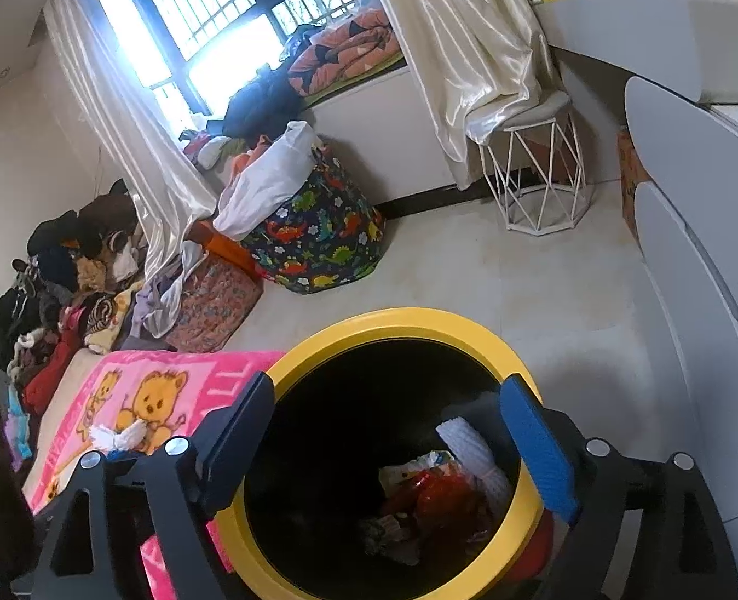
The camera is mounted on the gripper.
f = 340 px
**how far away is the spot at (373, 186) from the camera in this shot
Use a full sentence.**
As far as I can tell, the spot at (373, 186) is 146.6 centimetres from the camera.

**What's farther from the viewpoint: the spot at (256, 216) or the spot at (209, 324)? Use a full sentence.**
Out of the spot at (256, 216) and the spot at (209, 324), the one further from the camera is the spot at (209, 324).

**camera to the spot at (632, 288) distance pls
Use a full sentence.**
The estimated depth of the spot at (632, 288) from the camera is 71.5 centimetres.

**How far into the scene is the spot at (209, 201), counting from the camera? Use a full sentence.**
The camera sees the spot at (209, 201) at a depth of 160.8 centimetres.

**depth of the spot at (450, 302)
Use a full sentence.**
The distance from the camera to the spot at (450, 302) is 104.0 centimetres.

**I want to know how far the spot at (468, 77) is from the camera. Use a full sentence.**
From the lens, the spot at (468, 77) is about 91.6 centimetres away.

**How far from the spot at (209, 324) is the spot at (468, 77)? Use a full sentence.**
Measured point to point, the spot at (468, 77) and the spot at (209, 324) are 146.3 centimetres apart.

